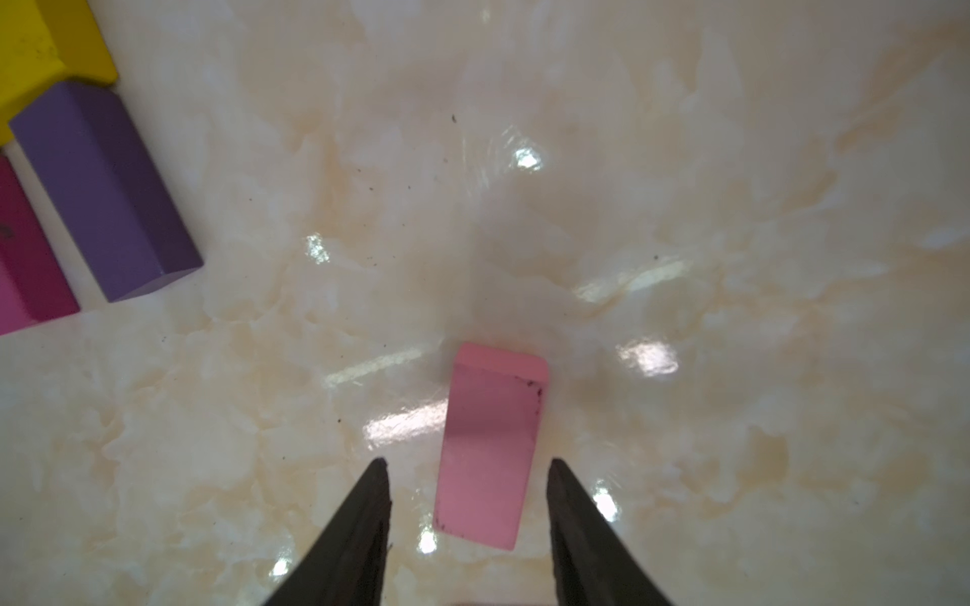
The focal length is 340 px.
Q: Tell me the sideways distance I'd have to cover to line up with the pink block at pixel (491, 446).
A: Right 0.4 cm.
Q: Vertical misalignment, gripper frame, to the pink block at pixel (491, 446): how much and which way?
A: Up 0.1 cm.
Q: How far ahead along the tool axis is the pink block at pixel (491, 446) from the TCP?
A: 1.2 cm.
